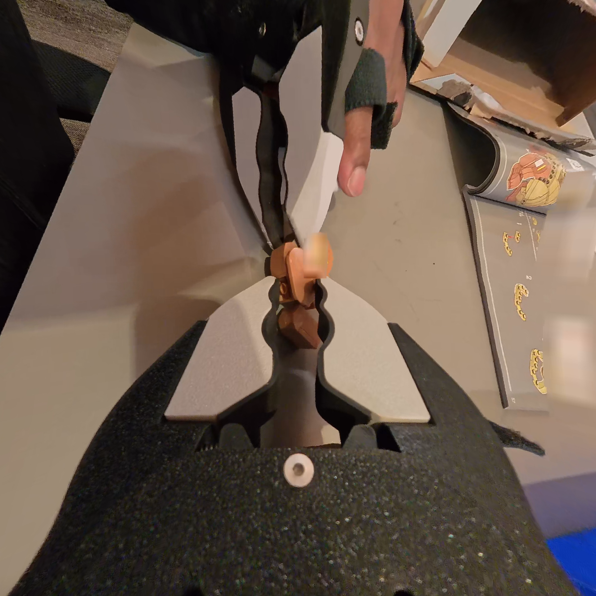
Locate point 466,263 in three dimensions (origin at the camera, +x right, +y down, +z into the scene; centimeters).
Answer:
(14.4, -3.0, 21.4)

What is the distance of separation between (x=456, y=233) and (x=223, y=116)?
207mm

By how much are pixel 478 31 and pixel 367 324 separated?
1.701 ft

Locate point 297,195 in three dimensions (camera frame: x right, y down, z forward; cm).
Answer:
(0.0, -5.1, 12.5)

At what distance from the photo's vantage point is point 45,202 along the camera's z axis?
0.147 meters

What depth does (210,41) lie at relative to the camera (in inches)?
7.92

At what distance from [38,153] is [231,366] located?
182mm

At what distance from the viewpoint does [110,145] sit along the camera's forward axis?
0.532 feet

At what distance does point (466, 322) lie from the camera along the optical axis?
19.5cm

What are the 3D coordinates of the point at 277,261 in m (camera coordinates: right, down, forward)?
(-0.011, -0.021, 0.141)

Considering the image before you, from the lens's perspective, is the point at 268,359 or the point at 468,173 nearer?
the point at 268,359

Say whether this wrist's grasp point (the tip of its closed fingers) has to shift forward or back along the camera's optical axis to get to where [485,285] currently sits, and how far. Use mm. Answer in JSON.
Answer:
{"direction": "forward", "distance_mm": 63}

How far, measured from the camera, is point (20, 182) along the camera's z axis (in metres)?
0.134

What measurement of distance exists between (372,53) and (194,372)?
5.98 inches

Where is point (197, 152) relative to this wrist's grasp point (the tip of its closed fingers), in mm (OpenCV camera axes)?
(-71, -94, 34)

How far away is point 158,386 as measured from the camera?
70 millimetres

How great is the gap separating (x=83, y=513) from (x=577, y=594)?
3.35 inches

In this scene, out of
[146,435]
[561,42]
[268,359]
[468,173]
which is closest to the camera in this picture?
[146,435]

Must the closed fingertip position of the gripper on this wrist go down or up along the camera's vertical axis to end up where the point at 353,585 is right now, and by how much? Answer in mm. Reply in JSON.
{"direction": "down", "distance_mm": 52}

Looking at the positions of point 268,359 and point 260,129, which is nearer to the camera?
point 268,359

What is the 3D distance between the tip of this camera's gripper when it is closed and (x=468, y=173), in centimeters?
23.4

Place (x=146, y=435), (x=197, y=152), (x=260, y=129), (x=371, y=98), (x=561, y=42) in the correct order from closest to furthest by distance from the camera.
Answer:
(x=146, y=435)
(x=371, y=98)
(x=260, y=129)
(x=197, y=152)
(x=561, y=42)

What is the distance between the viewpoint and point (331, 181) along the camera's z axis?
0.409 feet

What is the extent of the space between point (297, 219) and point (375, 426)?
102 millimetres

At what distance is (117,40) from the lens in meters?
1.183

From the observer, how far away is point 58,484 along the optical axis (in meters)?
0.109

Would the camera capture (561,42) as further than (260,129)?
Yes
